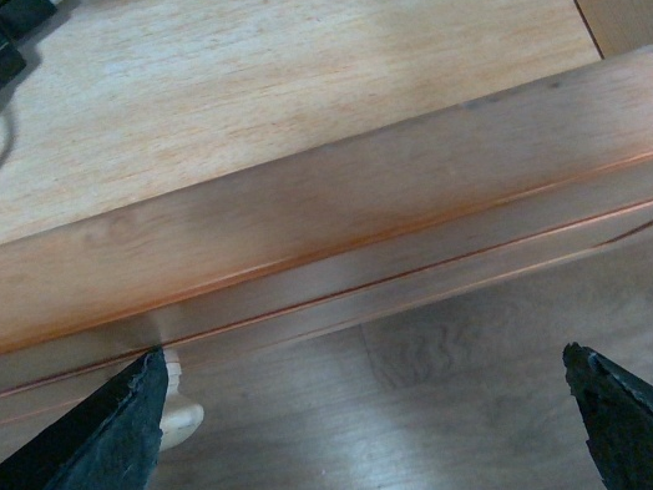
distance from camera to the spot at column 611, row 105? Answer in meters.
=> About 0.070 m.
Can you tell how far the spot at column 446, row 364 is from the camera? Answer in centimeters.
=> About 44.1 cm.
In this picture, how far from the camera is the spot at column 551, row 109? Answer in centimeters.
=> About 7.1 cm.
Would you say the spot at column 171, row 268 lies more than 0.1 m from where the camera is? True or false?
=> False.
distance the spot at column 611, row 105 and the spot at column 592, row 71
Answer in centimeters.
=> About 0.6 cm.
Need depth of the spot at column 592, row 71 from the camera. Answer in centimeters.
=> About 7.2 cm.
